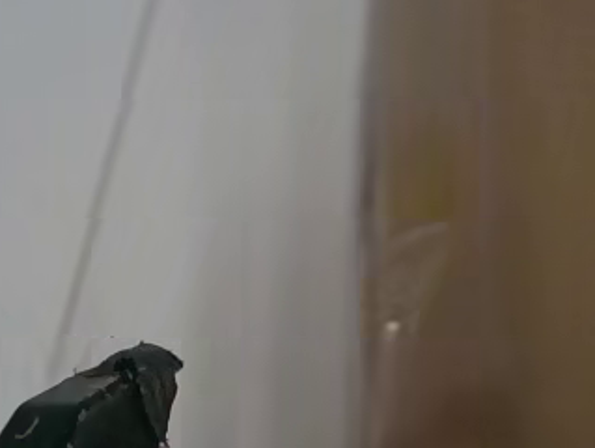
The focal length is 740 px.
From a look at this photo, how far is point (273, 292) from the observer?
22.1 cm

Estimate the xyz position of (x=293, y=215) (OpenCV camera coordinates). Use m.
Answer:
(-0.001, -0.002, 0.232)

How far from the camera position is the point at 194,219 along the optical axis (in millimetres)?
243

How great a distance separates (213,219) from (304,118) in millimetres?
45

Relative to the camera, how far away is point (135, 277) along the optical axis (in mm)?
240

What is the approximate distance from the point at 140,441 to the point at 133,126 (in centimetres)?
19.4

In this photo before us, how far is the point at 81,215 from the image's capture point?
0.26m

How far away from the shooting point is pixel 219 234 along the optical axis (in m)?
0.24

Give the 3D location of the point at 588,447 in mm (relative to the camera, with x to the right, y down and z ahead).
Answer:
(41, 31, 97)

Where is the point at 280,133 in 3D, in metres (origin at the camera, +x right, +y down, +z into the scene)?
(-0.005, -0.029, 0.248)

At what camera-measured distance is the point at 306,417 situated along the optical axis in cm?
19.7

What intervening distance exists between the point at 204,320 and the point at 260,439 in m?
0.04

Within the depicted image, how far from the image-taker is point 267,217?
0.769ft

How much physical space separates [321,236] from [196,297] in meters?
0.04

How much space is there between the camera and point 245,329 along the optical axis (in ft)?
0.72

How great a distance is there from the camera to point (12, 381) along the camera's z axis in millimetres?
236
